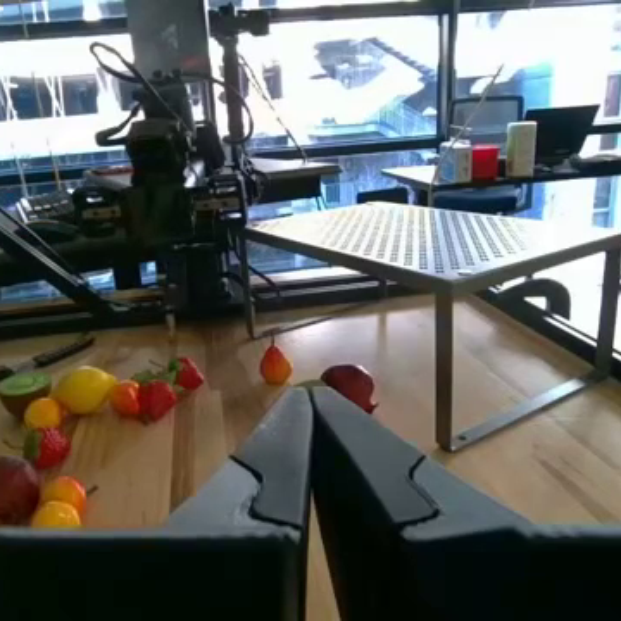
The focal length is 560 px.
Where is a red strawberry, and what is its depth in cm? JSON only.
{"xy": [47, 449], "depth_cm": 43.4}
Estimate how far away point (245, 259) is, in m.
0.636
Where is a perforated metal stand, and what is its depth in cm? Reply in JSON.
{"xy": [449, 252], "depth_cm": 44.6}
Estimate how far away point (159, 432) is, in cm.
47.7
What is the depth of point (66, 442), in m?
0.453
